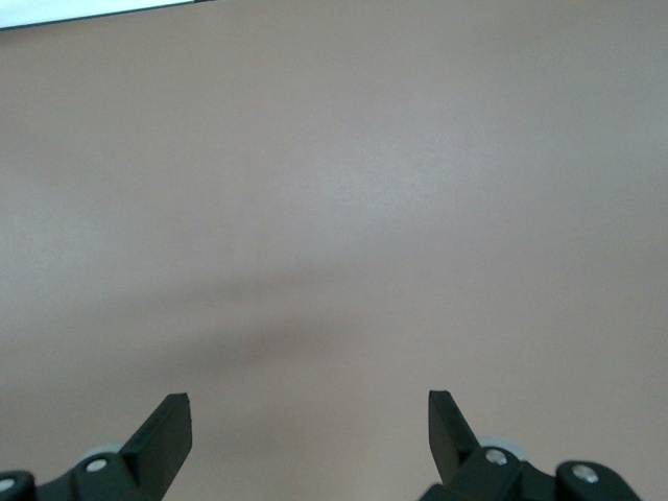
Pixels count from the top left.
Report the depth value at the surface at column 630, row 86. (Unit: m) Looks like 0.575 m.
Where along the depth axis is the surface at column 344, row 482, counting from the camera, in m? Approximately 0.622 m.
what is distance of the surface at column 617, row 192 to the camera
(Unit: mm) About 587 mm.
